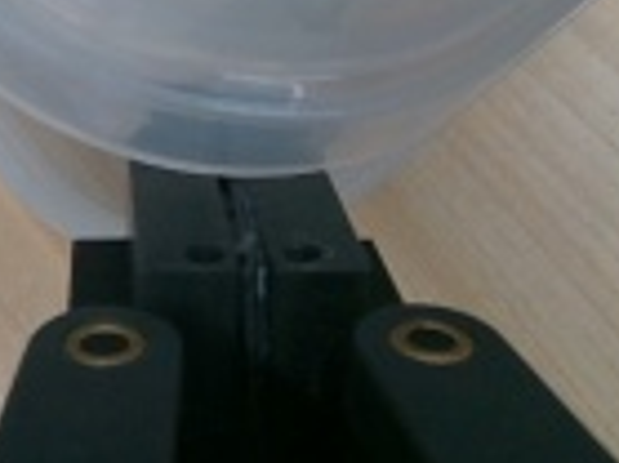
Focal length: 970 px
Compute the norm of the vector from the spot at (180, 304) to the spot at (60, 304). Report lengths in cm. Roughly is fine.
roughly 16 centimetres

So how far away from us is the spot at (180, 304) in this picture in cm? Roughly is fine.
roughly 8 centimetres

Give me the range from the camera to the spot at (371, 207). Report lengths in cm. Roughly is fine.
roughly 24 centimetres

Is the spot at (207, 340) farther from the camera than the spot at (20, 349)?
no

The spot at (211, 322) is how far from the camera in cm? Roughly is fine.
roughly 8 centimetres

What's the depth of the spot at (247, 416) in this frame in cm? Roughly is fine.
roughly 8 centimetres

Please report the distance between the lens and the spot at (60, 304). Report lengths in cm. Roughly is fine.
roughly 23 centimetres

